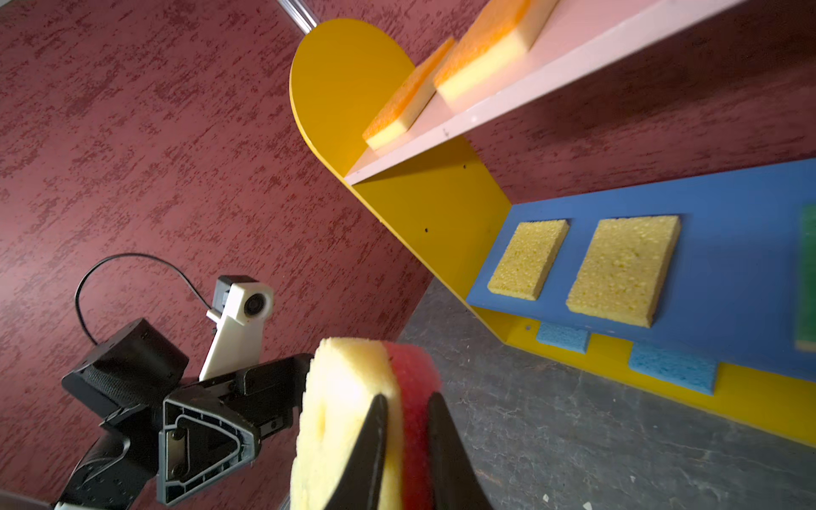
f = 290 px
The orange sponge located at (x=412, y=96) lies at roughly 10.6 inches from the camera.
The real-world length of the yellow sponge located at (x=621, y=275) comes to approximately 4.8 inches.
In camera coordinates, the yellow sponge located at (x=621, y=275) has a depth of 12.0 inches.
